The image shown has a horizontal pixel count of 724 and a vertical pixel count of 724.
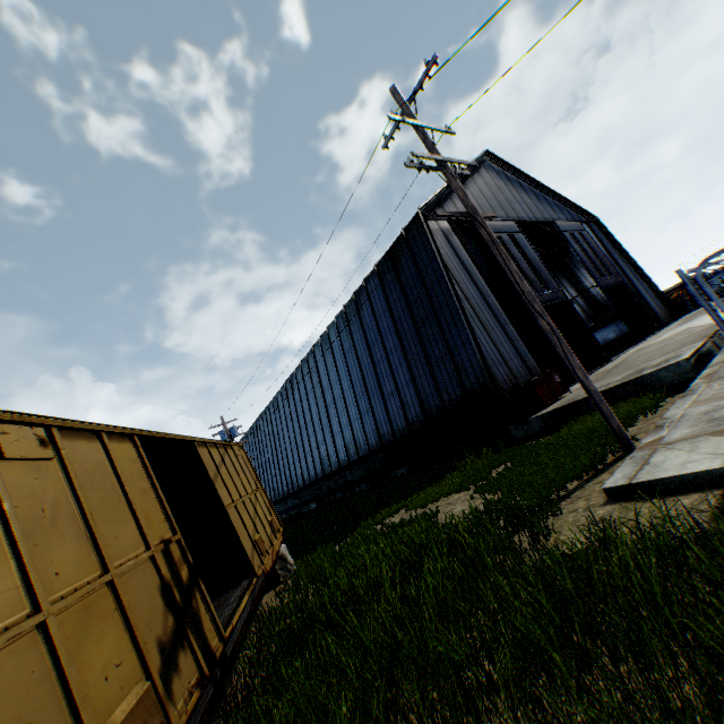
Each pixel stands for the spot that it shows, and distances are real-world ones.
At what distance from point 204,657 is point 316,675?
1.45m

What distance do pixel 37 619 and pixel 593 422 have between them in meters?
11.1

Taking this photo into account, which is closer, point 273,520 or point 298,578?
point 298,578

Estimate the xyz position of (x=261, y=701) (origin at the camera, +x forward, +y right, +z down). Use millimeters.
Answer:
(3889, -1075, 3652)

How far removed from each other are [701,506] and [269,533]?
9480 mm

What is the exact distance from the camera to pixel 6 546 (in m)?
2.59

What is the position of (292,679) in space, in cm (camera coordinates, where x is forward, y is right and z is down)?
(382, -73, 335)

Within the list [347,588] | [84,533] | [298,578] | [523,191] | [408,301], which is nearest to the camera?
[84,533]

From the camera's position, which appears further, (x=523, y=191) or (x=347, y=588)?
(x=523, y=191)

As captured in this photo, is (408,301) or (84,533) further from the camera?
(408,301)

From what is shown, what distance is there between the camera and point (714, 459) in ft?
14.4

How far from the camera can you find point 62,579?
290 centimetres

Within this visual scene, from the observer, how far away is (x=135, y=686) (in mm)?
3039

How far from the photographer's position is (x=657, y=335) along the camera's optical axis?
74.9ft

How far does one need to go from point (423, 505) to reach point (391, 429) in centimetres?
959

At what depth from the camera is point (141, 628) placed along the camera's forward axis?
347 cm

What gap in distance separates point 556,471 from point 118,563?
722 cm

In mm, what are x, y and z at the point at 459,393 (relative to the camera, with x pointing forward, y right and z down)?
(15992, 4323, 1374)

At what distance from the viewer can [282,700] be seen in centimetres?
357

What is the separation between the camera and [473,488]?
396 inches

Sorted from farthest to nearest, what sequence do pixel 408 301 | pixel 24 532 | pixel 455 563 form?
pixel 408 301 > pixel 455 563 > pixel 24 532

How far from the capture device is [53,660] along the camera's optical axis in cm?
250

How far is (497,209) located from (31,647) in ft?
86.3
